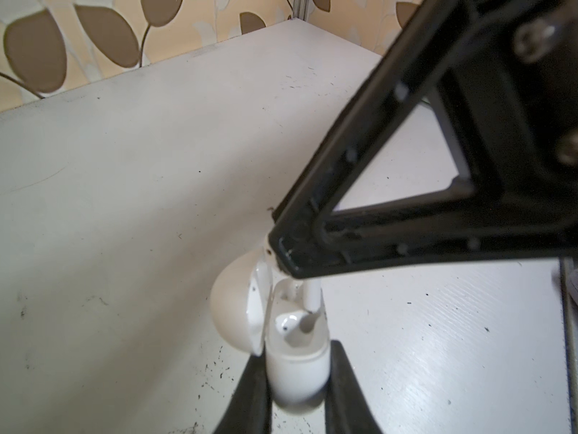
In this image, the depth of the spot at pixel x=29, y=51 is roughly 35.5cm.
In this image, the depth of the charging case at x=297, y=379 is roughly 6.9cm.
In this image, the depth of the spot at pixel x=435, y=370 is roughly 21.6cm.
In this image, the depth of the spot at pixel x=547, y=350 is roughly 23.7cm.
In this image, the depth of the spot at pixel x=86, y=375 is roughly 19.0cm.
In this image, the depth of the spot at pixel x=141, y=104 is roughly 38.7cm.
